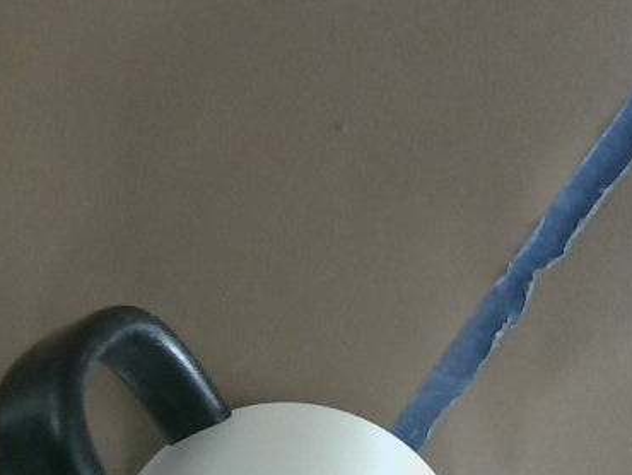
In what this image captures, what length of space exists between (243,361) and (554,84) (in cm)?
11.0

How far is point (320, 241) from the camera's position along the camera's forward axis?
0.211 m

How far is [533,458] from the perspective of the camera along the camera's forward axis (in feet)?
0.701

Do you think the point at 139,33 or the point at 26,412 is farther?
the point at 139,33

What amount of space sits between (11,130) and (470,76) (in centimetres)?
11.9

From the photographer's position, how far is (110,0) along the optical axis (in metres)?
0.206

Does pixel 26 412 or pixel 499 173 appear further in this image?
pixel 499 173

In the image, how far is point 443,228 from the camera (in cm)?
20.7

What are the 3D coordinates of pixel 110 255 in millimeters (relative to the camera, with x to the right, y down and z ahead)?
(-54, 5, 217)

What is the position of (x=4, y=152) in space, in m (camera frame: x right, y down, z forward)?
(-0.080, -0.022, 0.215)

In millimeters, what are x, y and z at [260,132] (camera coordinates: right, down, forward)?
(-14, -27, 208)

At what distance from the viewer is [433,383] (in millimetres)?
213

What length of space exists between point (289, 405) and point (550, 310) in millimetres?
74

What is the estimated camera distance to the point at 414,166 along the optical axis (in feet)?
0.672

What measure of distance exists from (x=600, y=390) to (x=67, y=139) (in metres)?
0.156

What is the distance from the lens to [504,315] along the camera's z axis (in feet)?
0.682

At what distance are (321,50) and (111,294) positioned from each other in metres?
0.085

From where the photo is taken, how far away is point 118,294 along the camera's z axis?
21.8cm

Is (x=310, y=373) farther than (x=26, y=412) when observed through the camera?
Yes

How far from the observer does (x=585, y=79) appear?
0.196 meters

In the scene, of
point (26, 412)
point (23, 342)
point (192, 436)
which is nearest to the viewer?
point (26, 412)

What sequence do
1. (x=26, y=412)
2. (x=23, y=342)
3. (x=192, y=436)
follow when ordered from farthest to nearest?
(x=23, y=342)
(x=192, y=436)
(x=26, y=412)

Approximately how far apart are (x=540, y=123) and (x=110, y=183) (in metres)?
0.112
